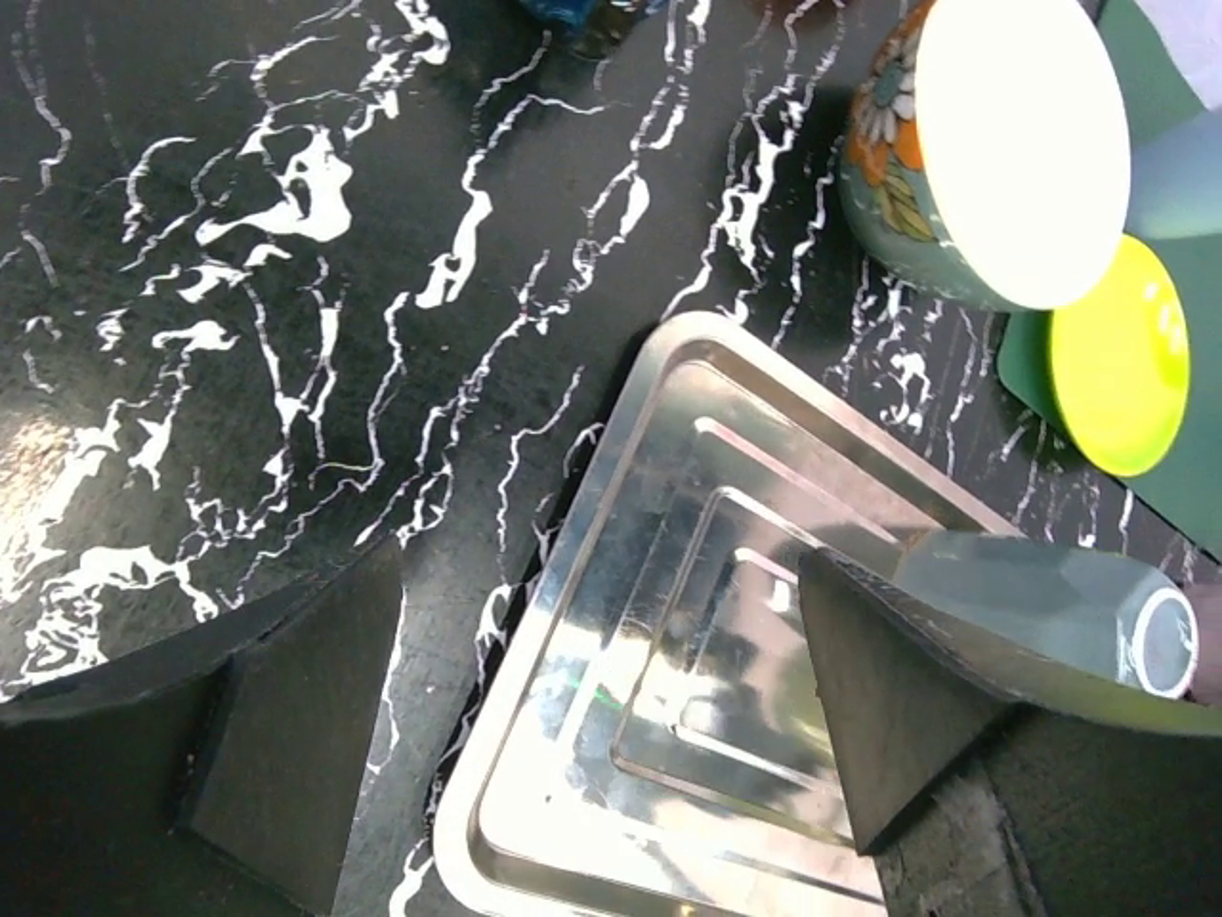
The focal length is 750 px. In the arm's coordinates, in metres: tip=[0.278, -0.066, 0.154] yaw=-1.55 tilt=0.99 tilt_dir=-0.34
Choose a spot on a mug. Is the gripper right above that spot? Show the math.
Mug: pixel (986, 144)
Where the gripper would land: (422, 527)
Error right in the picture ~ 0.216 m
Error up in the picture ~ 0.165 m
Picture right, in the arm's axes = (cos(yaw), sin(yaw)) = (cos(-1.55), sin(-1.55)) = (0.021, -1.000)
Picture up, in the arm's axes = (-sin(yaw), cos(yaw)) = (1.000, 0.021)
Move = error right * picture right + error up * picture up = 0.216 * (0.021, -1.000) + 0.165 * (1.000, 0.021) = (0.170, -0.213) m
Target = tip + move = (0.278, -0.066) + (0.170, -0.213) = (0.448, -0.279) m
Length of the move = sqrt(0.170**2 + (-0.213)**2) = 0.273 m
Lined up (within 0.02 m)? 0.273 >= 0.02, so no
